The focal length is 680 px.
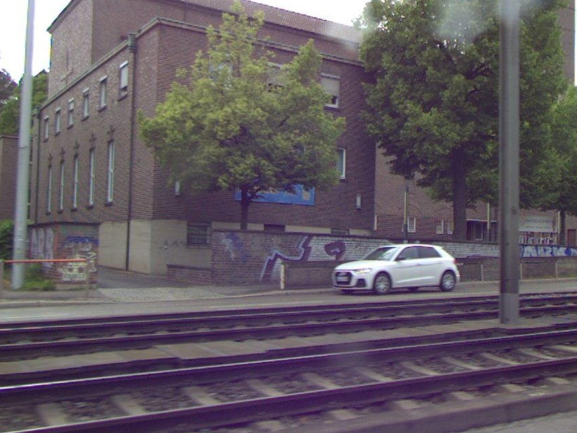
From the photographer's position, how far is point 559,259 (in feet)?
89.4

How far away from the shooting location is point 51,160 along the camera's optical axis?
40546 millimetres

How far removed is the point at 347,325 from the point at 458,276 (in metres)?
11.7

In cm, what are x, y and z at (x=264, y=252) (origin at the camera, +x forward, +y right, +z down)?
(2223, -79, 114)

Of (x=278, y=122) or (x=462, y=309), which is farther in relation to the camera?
(x=278, y=122)

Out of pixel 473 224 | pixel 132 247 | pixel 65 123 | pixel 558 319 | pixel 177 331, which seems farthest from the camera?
pixel 473 224

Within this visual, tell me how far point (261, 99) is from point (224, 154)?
88.4 inches

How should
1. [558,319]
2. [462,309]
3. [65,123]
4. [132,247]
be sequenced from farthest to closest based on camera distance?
[65,123], [132,247], [462,309], [558,319]

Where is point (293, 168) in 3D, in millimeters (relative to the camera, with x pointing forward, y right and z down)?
(22354, 159, -1525)

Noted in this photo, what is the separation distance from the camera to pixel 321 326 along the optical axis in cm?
973

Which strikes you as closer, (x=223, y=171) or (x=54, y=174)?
(x=223, y=171)

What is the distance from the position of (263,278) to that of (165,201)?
6.66 meters

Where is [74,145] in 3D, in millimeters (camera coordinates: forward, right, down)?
(36247, -11374, -3638)

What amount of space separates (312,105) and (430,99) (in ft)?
33.3

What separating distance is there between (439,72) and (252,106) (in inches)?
408

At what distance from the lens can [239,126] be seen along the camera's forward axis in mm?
23405

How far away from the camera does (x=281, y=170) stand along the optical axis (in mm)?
23813

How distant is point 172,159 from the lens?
2317 centimetres

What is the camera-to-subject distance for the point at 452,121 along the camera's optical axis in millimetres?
27650

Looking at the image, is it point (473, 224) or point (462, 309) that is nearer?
point (462, 309)

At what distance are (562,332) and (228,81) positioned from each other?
17268 millimetres

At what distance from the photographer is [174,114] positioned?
22746mm

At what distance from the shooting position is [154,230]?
2646 cm
